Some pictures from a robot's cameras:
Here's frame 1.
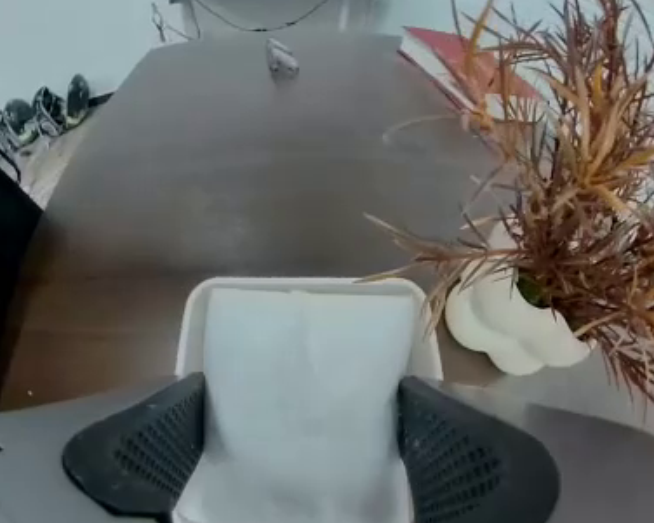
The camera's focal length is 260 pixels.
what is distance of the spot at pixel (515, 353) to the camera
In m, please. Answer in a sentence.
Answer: That's 0.163m.
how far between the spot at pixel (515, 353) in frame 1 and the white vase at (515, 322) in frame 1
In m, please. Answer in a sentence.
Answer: I'd say 0.039m.
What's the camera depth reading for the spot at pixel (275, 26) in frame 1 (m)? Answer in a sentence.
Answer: That's 1.286m.
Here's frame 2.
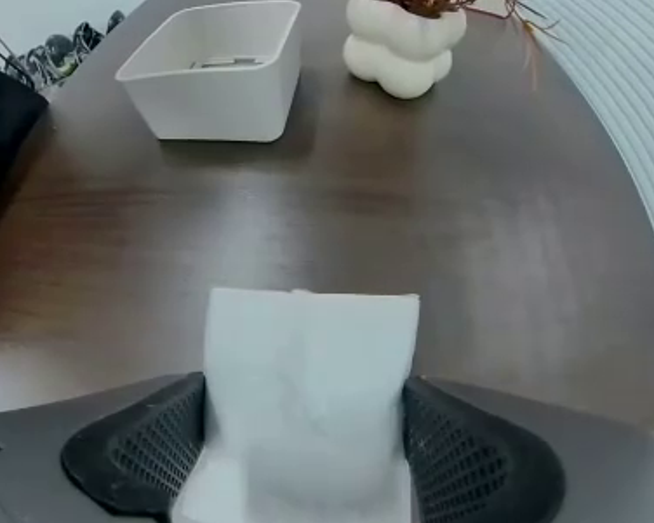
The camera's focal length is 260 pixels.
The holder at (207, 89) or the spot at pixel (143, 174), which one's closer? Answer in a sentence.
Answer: The nearer one is the holder at (207, 89).
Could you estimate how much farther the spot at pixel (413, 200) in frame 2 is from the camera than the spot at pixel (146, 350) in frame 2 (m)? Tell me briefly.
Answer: 0.041m farther.
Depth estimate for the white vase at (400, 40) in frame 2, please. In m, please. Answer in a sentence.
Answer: I'd say 0.178m.
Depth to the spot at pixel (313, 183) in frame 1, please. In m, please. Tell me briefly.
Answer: Estimated at 0.272m.
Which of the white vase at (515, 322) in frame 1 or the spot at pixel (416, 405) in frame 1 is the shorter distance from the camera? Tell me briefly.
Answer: the spot at pixel (416, 405) in frame 1
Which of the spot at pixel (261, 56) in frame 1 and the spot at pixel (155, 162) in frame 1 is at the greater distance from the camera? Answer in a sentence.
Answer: My answer is the spot at pixel (261, 56) in frame 1.
